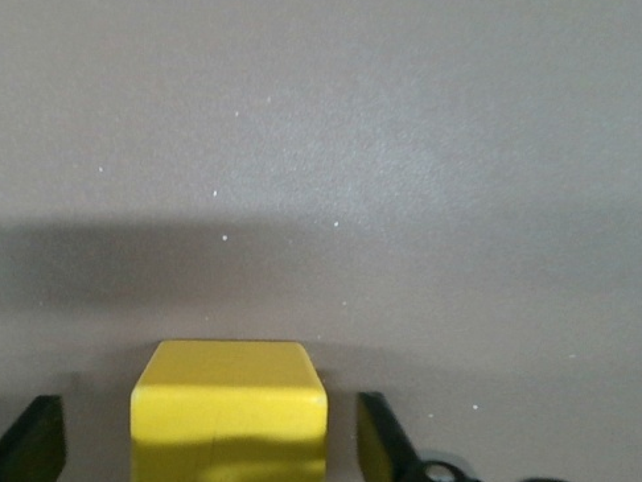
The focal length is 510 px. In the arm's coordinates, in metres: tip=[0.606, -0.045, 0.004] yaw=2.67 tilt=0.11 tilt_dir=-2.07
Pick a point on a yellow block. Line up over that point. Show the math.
Yellow block: at (229, 415)
Where the gripper would land: (211, 411)
Error right in the picture ≈ 0.007 m
Error up in the picture ≈ 0.011 m
Picture right, in the arm's axes = (cos(yaw), sin(yaw)) = (cos(2.67), sin(2.67)) = (-0.891, 0.454)
Picture up, in the arm's axes = (-sin(yaw), cos(yaw)) = (-0.454, -0.891)
Move = error right × picture right + error up × picture up = 0.007 × (-0.891, 0.454) + 0.011 × (-0.454, -0.891) = (-0.011, -0.007) m
Target = tip + move = (0.606, -0.045) + (-0.011, -0.007) = (0.595, -0.052) m
Length of the move = √((-0.011)² + (-0.007)²) = 0.013 m
Lined up to begin with (within 0.02 m)? 0.013 < 0.02, so yes
